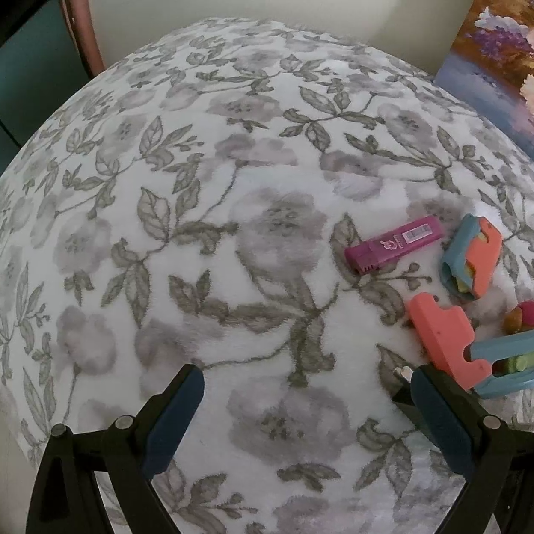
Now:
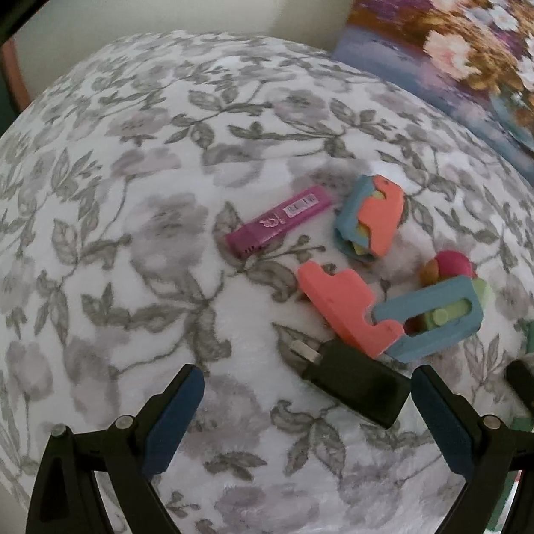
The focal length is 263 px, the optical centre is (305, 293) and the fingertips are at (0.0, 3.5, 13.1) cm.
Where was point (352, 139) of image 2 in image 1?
[458, 173]
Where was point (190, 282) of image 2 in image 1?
[302, 288]
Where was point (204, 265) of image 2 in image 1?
[319, 273]
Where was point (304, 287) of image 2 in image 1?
[414, 315]
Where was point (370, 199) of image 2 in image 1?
[476, 240]
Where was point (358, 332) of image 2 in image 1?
[455, 366]
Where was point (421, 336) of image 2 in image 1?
[502, 378]
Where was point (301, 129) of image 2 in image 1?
[413, 153]
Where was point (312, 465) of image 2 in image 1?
[380, 483]
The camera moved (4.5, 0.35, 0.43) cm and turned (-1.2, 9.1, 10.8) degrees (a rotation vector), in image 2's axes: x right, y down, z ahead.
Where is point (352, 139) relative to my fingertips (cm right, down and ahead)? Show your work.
Same point in image 1: (458, 173)
Lens distortion: too large to triangulate
Estimated depth ≈ 21.8 cm
Right of the camera ≈ 4.5 cm
Down from the camera ≈ -14.8 cm
From the fingertips = (right, down, depth) − fingertips = (4.5, -14.8, 21.8) − (0.0, 3.5, 13.1) = (4.5, -18.3, 8.7) cm
Between the fingers? no
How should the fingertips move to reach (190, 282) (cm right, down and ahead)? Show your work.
Same point in image 1: (302, 288)
Lens distortion: too large to triangulate
Estimated depth ≈ 15.6 cm
Right of the camera ≈ -7.3 cm
Down from the camera ≈ -0.7 cm
From the fingertips = (right, down, depth) − fingertips = (-7.3, -0.7, 15.6) − (0.0, 3.5, 13.1) = (-7.3, -4.2, 2.5) cm
Between the fingers? no
